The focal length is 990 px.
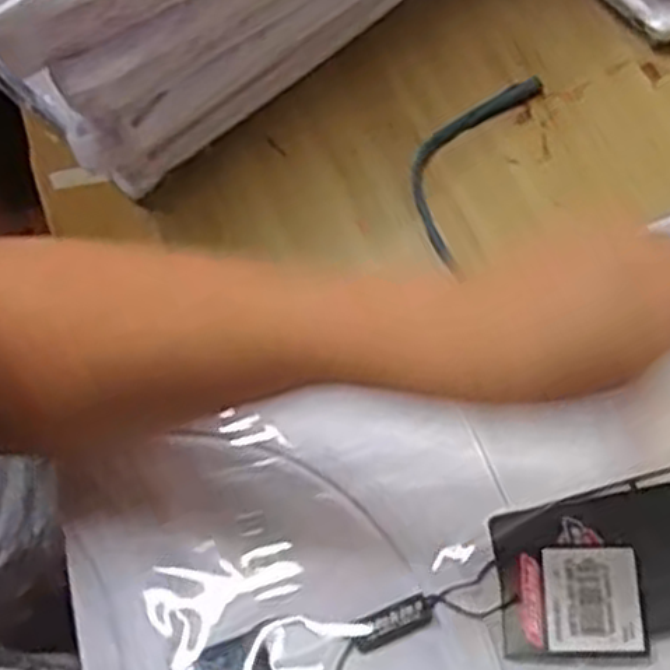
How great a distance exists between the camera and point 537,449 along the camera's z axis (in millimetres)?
385

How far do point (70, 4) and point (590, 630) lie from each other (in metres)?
0.302

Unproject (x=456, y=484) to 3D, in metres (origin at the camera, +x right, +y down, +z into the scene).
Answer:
(0.047, 0.055, 0.383)

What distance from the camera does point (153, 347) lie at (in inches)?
12.11

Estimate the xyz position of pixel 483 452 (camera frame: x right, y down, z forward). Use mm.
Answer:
(58, 44, 387)

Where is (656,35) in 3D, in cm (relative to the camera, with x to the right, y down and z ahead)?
(19.0, -17.6, 55.4)

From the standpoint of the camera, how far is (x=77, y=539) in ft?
1.232

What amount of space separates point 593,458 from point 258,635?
13.8 cm

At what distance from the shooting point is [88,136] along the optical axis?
47.1 centimetres

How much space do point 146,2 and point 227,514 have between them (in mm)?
213

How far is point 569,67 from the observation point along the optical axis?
1.829ft

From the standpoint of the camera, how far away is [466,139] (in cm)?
54.2

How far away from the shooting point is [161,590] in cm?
36.6

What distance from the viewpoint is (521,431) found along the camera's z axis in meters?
0.388

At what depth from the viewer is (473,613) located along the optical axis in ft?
1.190

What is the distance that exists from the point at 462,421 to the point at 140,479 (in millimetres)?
123
